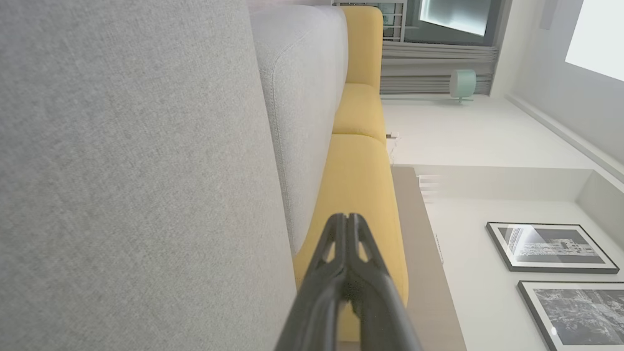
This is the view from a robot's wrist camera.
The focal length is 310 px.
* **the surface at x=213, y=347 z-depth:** 26.4 cm
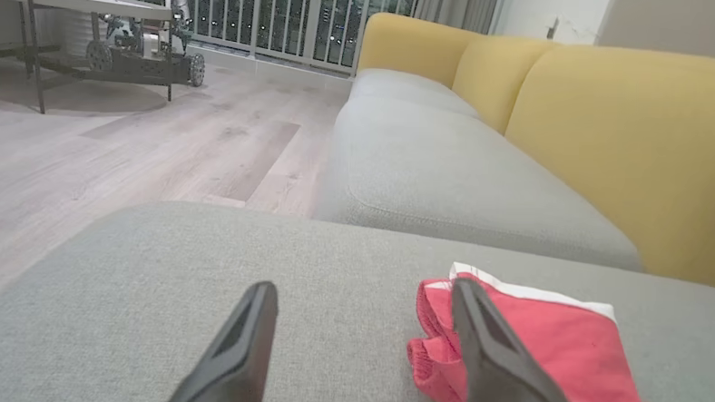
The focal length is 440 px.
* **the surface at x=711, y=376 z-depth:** 34.8 cm
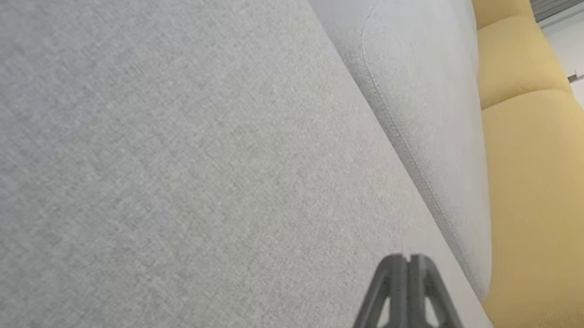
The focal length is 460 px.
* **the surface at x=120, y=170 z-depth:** 19.1 cm
